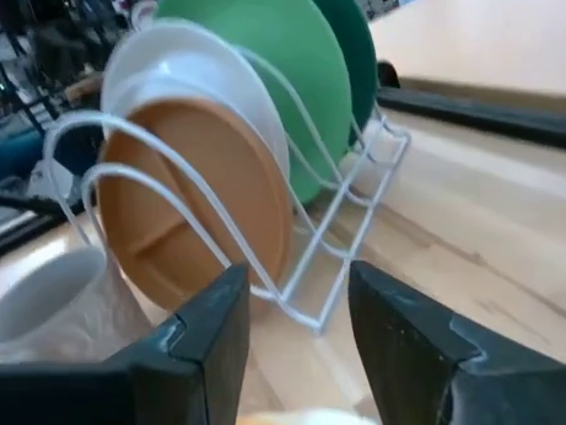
In camera coordinates, pixel (524, 243) has a depth of 285 mm.
The distance between the lens and pixel (328, 394) is 244 mm.
The range from the camera to pixel (106, 331) is 285 mm.
Pixel (550, 42) sits deeper in the scene than pixel (538, 334), by 319 mm.
Of pixel (27, 50) and pixel (289, 389), the one with the larger depth is pixel (27, 50).
The distance separating pixel (106, 331) and pixel (289, 389) is roughly 139 mm.
